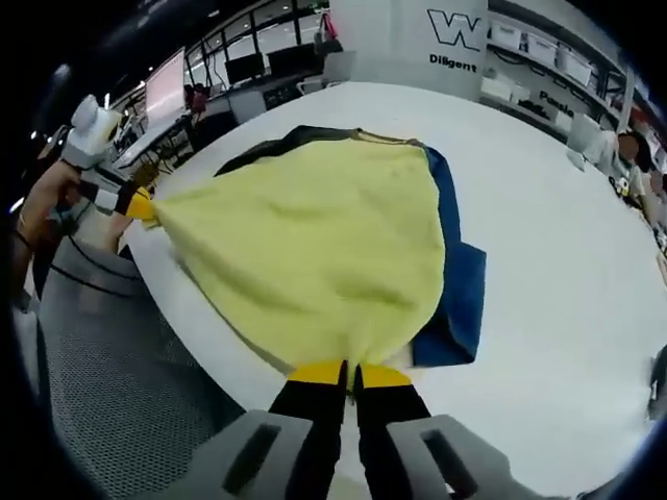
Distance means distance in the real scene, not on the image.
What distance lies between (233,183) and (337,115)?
0.393 meters

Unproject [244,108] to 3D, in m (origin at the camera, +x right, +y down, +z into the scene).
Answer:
(-1.034, -1.556, 1.682)

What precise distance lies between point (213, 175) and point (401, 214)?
1.226 feet

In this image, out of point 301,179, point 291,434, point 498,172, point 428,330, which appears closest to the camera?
point 291,434

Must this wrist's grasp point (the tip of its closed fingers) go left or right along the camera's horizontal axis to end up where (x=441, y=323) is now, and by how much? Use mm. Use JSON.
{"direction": "right", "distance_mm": 65}

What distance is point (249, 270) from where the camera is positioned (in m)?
0.176

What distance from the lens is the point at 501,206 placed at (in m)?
0.249

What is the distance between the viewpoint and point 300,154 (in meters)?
0.325

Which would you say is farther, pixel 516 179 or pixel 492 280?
pixel 516 179

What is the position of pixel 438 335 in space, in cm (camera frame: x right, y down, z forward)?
(7.4, 6.0, 15.6)

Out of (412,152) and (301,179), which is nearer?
(301,179)

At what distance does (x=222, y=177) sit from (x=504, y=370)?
39.0cm

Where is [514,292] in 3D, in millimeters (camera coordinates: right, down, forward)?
(174, 33, 176)

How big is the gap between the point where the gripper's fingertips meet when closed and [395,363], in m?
0.046

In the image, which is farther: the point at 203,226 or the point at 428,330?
the point at 203,226

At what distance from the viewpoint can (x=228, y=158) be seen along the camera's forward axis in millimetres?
397

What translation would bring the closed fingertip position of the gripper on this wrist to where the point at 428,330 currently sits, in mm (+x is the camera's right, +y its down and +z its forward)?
(55, 0, 31)

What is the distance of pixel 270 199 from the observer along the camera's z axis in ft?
0.756

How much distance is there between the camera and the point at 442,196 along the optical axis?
251mm

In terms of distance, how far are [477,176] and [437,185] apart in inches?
4.14

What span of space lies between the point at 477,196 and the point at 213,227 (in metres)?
0.335

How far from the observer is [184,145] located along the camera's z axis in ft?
8.308

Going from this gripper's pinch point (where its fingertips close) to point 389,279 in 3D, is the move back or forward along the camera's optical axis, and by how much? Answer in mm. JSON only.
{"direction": "forward", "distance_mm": 44}

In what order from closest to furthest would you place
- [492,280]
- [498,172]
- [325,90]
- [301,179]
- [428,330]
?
1. [428,330]
2. [492,280]
3. [301,179]
4. [498,172]
5. [325,90]

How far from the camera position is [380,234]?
0.676ft

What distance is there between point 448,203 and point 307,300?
20.1cm

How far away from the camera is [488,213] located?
243mm
